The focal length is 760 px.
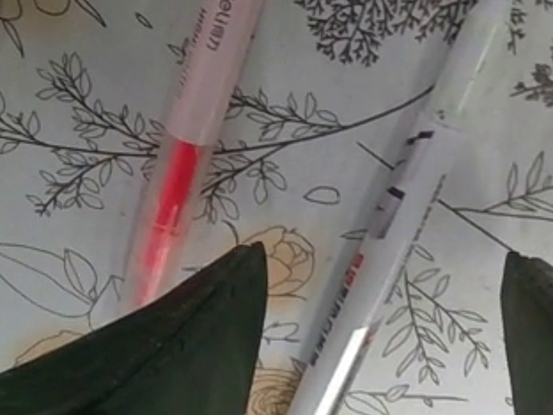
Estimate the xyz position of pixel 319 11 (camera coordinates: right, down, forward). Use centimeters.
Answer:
(0.8, -3.6, 14.0)

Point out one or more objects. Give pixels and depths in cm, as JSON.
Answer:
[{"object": "white pen", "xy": [396, 206], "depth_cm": 14.5}, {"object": "pink pen", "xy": [218, 46], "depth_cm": 13.5}]

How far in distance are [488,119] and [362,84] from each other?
2.6 cm

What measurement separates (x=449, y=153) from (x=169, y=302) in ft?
0.197

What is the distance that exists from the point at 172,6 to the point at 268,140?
0.102 feet

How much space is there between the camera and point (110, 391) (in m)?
0.084

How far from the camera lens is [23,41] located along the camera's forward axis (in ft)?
0.490

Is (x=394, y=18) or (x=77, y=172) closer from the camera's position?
(x=394, y=18)

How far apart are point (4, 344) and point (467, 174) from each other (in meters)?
0.109

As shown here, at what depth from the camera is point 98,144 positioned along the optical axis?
157 mm

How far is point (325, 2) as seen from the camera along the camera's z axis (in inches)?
5.47

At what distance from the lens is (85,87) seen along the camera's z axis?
152mm

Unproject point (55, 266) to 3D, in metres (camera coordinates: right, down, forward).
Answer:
(-0.046, 0.012, 0.171)

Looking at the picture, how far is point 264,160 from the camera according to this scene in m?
0.154

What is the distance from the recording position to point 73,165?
0.160m

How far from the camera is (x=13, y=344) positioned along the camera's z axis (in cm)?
18.1

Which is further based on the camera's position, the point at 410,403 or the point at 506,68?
the point at 410,403
